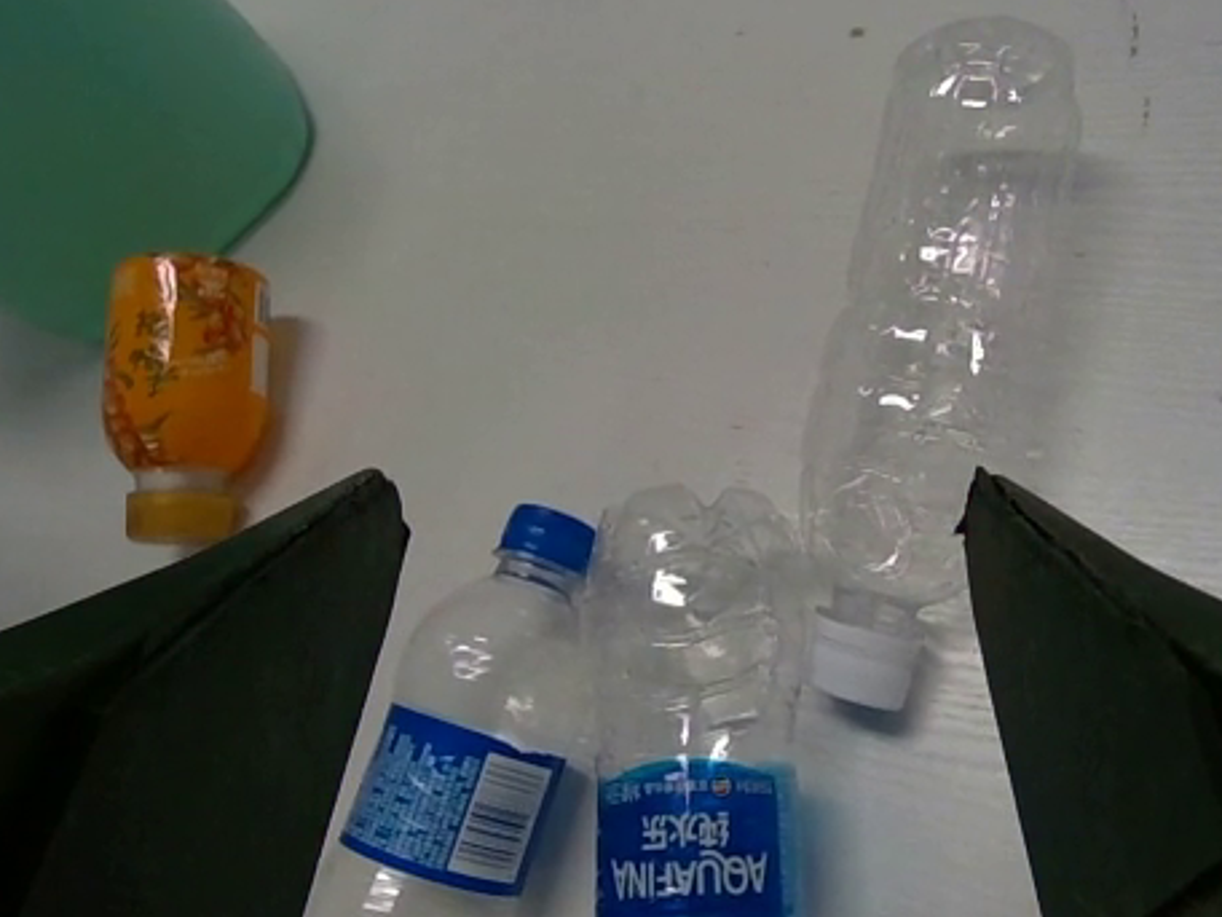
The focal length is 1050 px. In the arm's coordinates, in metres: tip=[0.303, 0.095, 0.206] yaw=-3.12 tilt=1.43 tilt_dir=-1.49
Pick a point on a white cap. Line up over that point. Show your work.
White cap: at (866, 666)
Going straight down, the gripper lands at: (953, 752)
Gap right in the picture ≈ -0.017 m
Gap up in the picture ≈ 0.018 m
Picture right, in the arm's axes = (cos(yaw), sin(yaw)) = (cos(-3.12), sin(-3.12)) = (-1.000, -0.022)
Picture up, in the arm's axes = (-sin(yaw), cos(yaw)) = (0.022, -1.000)
Move = gap right × picture right + gap up × picture up = -0.017 × (-1.000, -0.022) + 0.018 × (0.022, -1.000) = (0.017, -0.018) m
Target = tip + move = (0.303, 0.095) + (0.017, -0.018) = (0.320, 0.077) m
Distance to move = √(0.017² + (-0.018)²) = 0.025 m
Already lined up (within 0.02 m)? 0.025 ≥ 0.02, so no
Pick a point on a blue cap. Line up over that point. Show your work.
Blue cap: at (539, 532)
Going straight down, the gripper lands at: (953, 752)
Gap right in the picture ≈ -0.121 m
Gap up in the picture ≈ 0.069 m
Picture right, in the arm's axes = (cos(yaw), sin(yaw)) = (cos(-3.12), sin(-3.12)) = (-1.000, -0.022)
Picture up, in the arm's axes = (-sin(yaw), cos(yaw)) = (0.022, -1.000)
Move = gap right × picture right + gap up × picture up = -0.121 × (-1.000, -0.022) + 0.069 × (0.022, -1.000) = (0.123, -0.066) m
Target = tip + move = (0.303, 0.095) + (0.123, -0.066) = (0.426, 0.029) m
Distance to move = √(0.123² + (-0.066)²) = 0.140 m
Already lined up (within 0.02 m)? 0.140 ≥ 0.02, so no
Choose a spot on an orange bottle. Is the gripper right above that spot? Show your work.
Orange bottle: at (186, 312)
Going straight down, the gripper lands at: (953, 752)
Gap right in the picture ≈ -0.284 m
Gap up in the picture ≈ 0.177 m
Picture right, in the arm's axes = (cos(yaw), sin(yaw)) = (cos(-3.12), sin(-3.12)) = (-1.000, -0.022)
Picture up, in the arm's axes = (-sin(yaw), cos(yaw)) = (0.022, -1.000)
Move = gap right × picture right + gap up × picture up = -0.284 × (-1.000, -0.022) + 0.177 × (0.022, -1.000) = (0.288, -0.171) m
Target = tip + move = (0.303, 0.095) + (0.288, -0.171) = (0.591, -0.076) m
Distance to move = √(0.288² + (-0.171)²) = 0.335 m
Lined up (within 0.02 m)? 0.335 ≥ 0.02, so no
